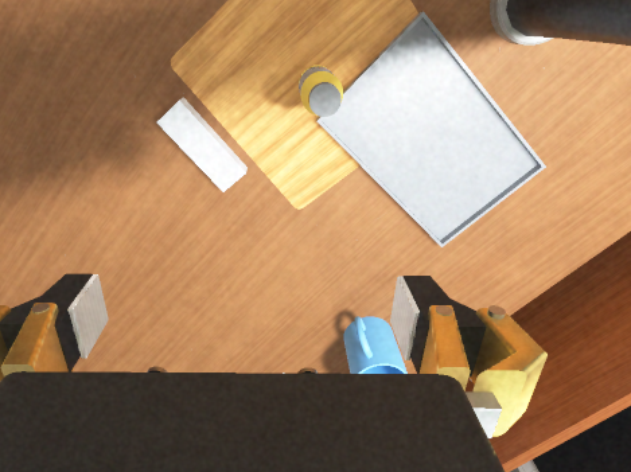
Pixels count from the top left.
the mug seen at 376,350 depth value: 23.5 inches
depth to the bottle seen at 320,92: 15.5 inches
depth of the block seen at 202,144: 19.7 inches
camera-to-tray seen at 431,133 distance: 21.2 inches
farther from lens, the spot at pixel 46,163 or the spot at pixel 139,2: the spot at pixel 46,163
